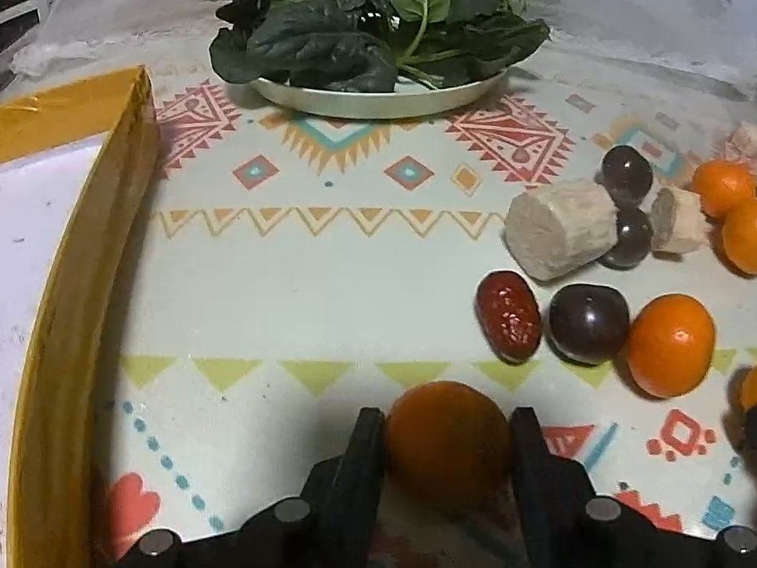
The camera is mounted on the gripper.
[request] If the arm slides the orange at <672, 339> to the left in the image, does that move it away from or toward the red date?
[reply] Toward.
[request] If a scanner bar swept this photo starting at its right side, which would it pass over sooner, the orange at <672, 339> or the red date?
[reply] The orange.
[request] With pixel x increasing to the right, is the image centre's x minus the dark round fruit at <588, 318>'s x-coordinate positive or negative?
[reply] Negative.
